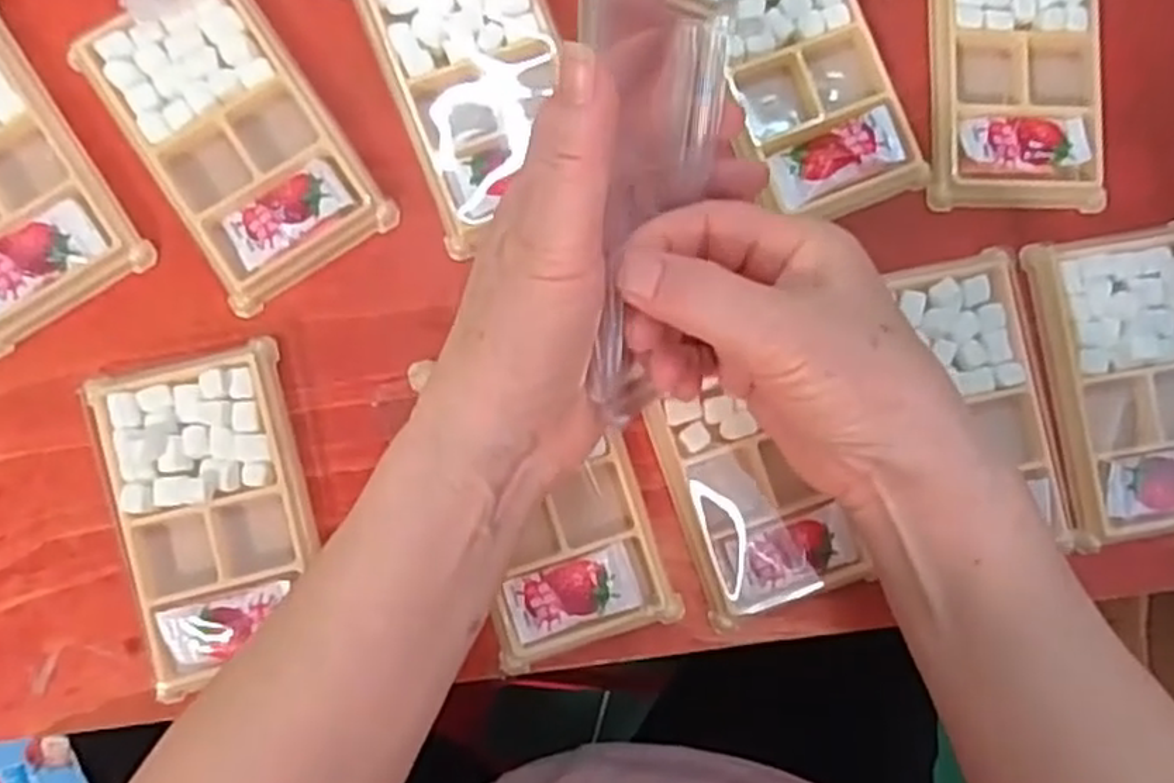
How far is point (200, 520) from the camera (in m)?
0.38
